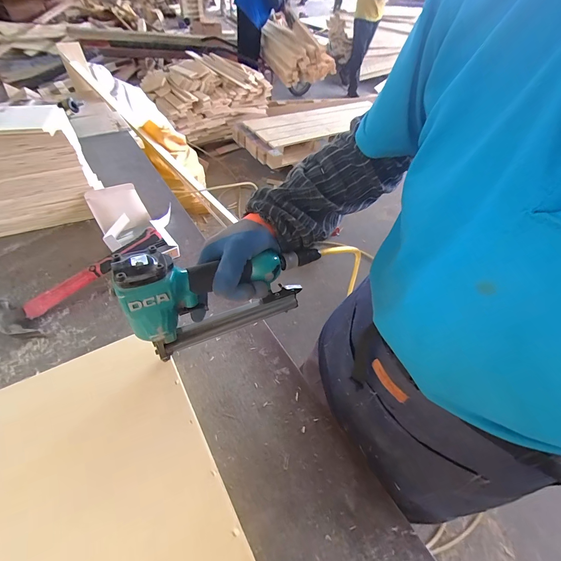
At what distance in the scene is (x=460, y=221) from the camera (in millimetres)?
236

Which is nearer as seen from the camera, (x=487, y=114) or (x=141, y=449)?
(x=487, y=114)

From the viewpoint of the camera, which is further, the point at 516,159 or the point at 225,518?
the point at 225,518

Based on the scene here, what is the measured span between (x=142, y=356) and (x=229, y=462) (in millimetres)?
207

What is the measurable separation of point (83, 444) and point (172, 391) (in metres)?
0.10

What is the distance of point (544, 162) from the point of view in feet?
0.56

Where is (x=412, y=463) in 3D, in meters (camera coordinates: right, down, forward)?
(0.197, 0.273, 0.436)

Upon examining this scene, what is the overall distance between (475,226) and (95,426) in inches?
17.46

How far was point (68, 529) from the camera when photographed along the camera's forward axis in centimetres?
28.9

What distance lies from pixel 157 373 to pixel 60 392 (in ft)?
0.36

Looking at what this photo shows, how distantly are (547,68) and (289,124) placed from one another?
256.3cm

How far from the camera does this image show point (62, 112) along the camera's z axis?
0.65 metres

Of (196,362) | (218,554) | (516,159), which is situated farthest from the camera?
(196,362)

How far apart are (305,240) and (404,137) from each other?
17.0 centimetres

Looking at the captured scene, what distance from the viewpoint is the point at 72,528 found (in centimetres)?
29.0

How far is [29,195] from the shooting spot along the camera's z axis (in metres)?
0.68

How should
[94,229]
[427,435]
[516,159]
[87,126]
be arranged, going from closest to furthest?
1. [516,159]
2. [427,435]
3. [94,229]
4. [87,126]

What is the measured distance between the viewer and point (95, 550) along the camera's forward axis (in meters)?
0.28

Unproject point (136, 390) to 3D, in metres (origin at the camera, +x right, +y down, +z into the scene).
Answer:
(-0.187, 0.142, 0.382)

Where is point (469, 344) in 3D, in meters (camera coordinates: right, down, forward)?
(0.166, 0.056, 0.255)

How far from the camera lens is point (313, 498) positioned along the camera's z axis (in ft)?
1.39

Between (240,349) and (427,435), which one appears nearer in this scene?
(427,435)

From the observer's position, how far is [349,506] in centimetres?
42.7
